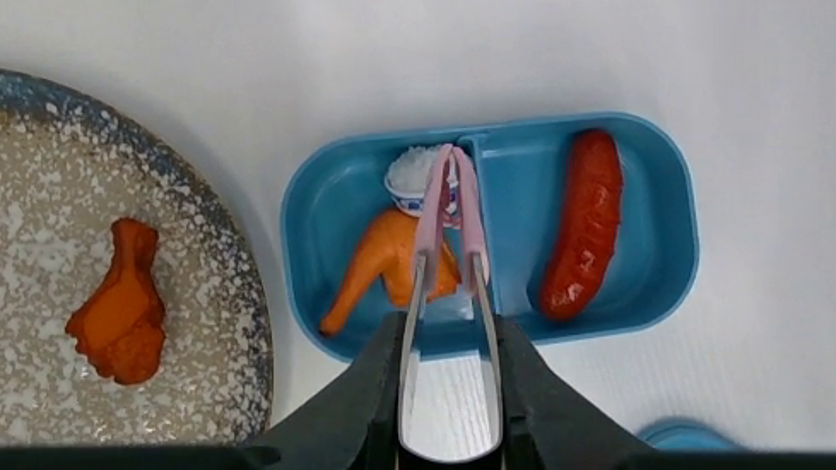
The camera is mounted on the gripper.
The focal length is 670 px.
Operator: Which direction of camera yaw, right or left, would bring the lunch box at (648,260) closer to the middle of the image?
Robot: Right
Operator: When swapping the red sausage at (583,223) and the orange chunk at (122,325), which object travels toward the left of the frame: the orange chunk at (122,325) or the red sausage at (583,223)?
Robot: The red sausage
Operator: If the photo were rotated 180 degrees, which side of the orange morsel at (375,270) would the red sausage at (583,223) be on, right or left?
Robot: Left
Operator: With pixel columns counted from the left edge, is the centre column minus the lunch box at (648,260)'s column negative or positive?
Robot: Negative
